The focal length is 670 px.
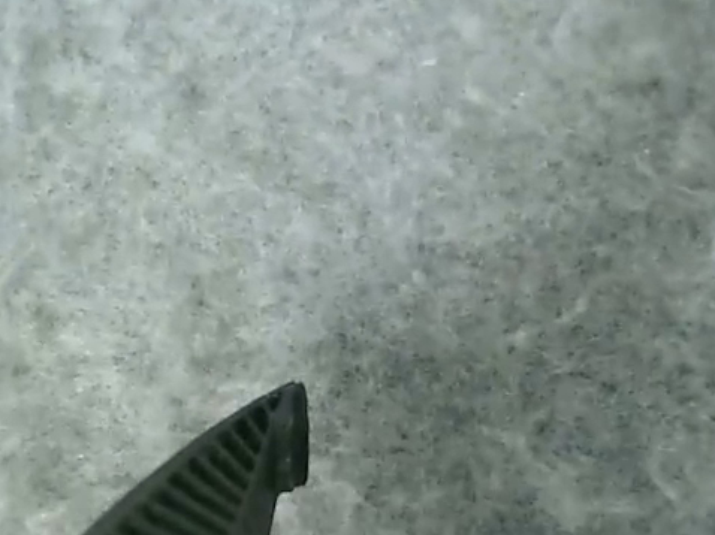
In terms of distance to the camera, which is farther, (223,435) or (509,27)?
(509,27)

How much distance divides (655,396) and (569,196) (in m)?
0.04

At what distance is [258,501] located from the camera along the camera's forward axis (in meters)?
0.10

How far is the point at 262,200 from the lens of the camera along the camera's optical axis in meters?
0.15

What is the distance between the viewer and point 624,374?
0.443 feet

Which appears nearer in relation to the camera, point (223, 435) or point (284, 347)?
point (223, 435)

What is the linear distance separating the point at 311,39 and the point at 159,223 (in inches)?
2.11

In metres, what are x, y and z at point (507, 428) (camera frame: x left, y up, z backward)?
(-0.031, -0.033, -0.135)

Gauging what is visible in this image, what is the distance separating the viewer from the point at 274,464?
0.11 metres

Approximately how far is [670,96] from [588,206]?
30mm

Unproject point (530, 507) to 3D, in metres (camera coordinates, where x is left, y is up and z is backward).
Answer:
(-0.034, -0.048, -0.132)

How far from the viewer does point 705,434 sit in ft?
0.43

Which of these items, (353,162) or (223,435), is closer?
(223,435)

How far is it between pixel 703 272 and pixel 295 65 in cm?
9.8

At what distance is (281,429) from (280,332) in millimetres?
32

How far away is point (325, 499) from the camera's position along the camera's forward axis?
136 millimetres

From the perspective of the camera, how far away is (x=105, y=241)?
15.1 cm

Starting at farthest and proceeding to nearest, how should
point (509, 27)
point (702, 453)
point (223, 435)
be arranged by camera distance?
point (509, 27) → point (702, 453) → point (223, 435)

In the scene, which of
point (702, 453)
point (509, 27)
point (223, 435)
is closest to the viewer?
point (223, 435)

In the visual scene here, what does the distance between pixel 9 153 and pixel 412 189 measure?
0.09 m

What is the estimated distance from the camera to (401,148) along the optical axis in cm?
14.8

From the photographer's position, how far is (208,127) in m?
0.15

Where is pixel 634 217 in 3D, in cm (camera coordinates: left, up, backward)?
(-5.8, 1.0, -14.1)
